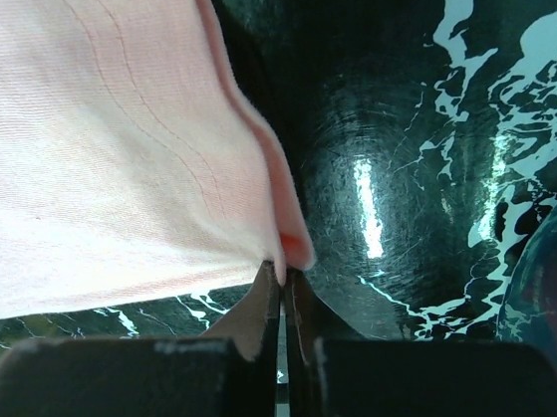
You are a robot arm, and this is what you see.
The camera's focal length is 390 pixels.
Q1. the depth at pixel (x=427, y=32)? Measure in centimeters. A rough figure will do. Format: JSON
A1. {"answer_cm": 8}

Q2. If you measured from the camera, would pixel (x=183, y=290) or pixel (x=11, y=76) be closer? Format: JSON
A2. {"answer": "pixel (x=11, y=76)"}

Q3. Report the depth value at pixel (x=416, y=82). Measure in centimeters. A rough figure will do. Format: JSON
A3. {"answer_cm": 9}

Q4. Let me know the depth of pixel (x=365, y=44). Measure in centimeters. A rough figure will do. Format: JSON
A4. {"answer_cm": 9}

